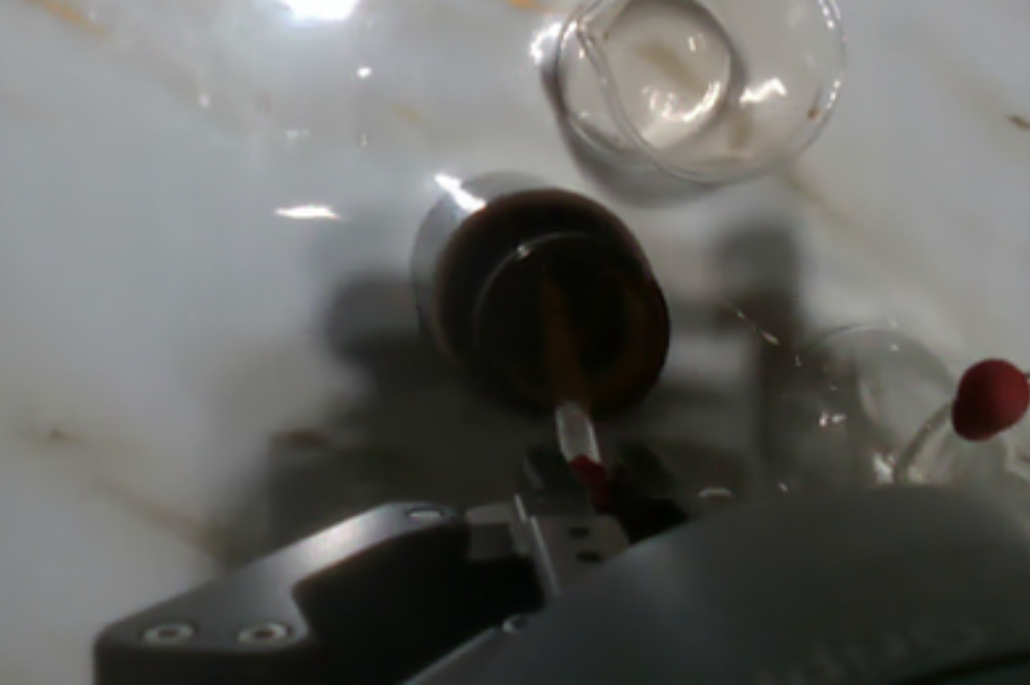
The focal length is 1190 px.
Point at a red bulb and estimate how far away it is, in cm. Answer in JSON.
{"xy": [994, 391], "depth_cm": 24.2}
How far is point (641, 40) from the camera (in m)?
0.353
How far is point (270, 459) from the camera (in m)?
0.358
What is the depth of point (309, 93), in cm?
34.9
